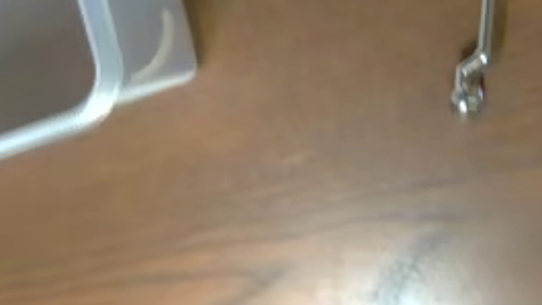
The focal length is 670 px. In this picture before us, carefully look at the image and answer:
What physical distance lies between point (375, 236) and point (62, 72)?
173mm

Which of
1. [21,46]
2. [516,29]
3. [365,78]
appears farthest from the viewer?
[21,46]

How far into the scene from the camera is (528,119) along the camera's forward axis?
0.271 m

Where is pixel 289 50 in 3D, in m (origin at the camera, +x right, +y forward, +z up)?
(0.009, 0.299, 0.046)

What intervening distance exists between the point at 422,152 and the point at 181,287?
0.138 metres

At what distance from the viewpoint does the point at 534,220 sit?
10.89 inches

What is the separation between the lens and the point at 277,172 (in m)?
0.310

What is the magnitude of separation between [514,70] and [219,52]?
0.430 ft

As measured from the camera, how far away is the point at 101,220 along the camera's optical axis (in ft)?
1.125

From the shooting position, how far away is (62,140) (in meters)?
0.342

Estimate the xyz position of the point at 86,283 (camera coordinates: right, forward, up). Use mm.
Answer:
(-95, 351, -68)

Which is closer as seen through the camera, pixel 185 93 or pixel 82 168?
pixel 185 93

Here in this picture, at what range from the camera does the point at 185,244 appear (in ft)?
1.083

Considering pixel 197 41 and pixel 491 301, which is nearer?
pixel 491 301

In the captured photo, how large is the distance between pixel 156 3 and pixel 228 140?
72mm

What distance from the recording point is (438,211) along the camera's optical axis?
0.947 feet

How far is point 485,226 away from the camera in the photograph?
0.929ft

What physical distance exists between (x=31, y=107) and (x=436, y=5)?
0.206m

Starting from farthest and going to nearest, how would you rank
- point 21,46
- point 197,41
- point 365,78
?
point 21,46 → point 197,41 → point 365,78

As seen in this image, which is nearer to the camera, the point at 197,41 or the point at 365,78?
the point at 365,78

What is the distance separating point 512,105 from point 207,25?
0.461ft

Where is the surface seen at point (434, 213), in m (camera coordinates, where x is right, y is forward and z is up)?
(0.072, 0.290, -0.027)

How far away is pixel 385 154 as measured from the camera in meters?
0.292
